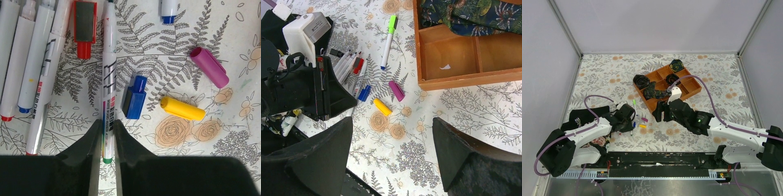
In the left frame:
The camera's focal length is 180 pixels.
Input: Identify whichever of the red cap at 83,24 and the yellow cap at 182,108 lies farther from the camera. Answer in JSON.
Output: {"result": "yellow cap"}
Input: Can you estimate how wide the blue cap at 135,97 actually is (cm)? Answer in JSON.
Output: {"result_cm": 1.5}
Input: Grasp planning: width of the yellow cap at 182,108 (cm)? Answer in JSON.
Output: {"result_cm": 1.3}
